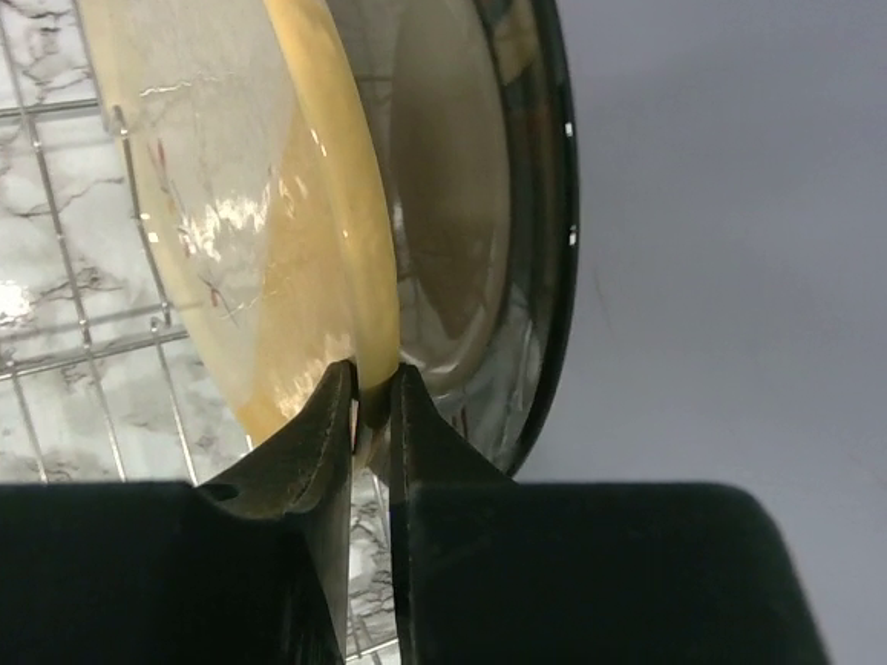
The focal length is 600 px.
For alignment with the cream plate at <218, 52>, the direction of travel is left.
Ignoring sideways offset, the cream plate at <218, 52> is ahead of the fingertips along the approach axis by 3.1 in.
